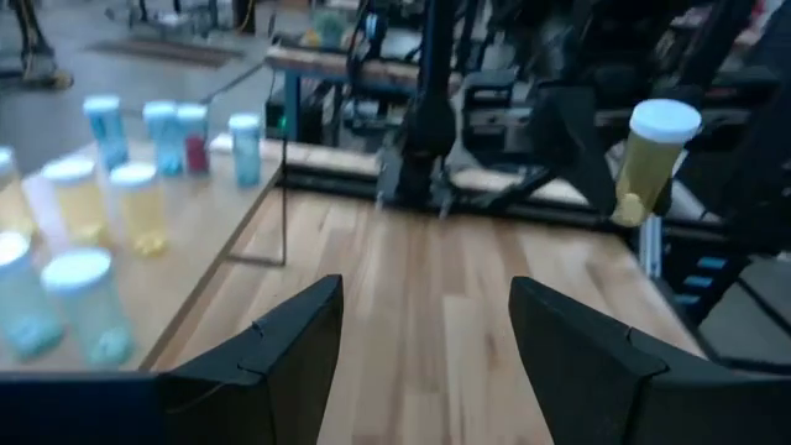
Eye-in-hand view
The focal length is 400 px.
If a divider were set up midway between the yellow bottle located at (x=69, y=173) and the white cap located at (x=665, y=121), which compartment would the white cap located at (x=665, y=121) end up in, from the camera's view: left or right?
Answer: Right.
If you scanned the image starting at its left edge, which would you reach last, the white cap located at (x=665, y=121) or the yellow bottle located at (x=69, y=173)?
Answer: The white cap.
